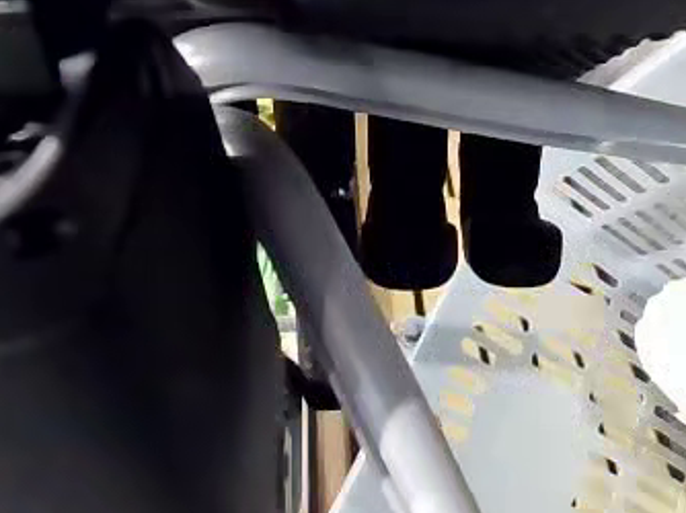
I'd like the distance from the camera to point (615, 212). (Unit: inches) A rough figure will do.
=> ~12 inches
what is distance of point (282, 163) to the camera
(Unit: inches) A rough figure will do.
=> ~3 inches
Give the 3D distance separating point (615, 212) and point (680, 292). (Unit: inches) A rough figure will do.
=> ~2 inches
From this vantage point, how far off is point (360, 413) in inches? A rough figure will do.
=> ~3 inches
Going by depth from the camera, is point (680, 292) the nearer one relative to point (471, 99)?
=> no
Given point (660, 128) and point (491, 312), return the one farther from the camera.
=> point (491, 312)
